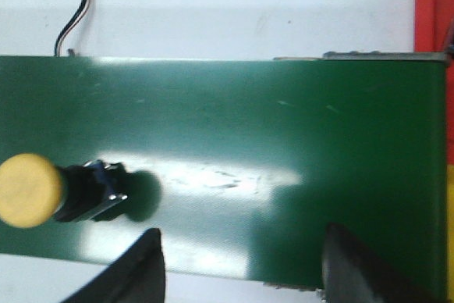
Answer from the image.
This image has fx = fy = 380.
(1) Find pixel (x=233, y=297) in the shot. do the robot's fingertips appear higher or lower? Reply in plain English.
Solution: The robot's fingertips are higher in the shot.
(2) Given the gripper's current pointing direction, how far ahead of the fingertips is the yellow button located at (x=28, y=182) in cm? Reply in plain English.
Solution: To be level with the yellow button located at (x=28, y=182), the gripper must still advance 6.4 centimeters.
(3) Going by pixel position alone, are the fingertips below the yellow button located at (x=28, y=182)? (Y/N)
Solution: Y.
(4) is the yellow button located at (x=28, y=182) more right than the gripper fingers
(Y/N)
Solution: N
